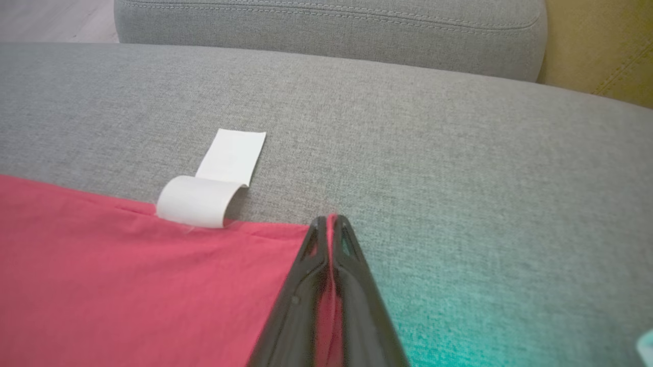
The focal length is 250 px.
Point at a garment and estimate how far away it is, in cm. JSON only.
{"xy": [134, 289], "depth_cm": 8.6}
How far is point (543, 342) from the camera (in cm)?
8.2
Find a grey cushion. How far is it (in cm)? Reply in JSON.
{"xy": [470, 36], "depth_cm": 24.2}
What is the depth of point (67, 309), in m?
0.081
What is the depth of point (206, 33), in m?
0.281
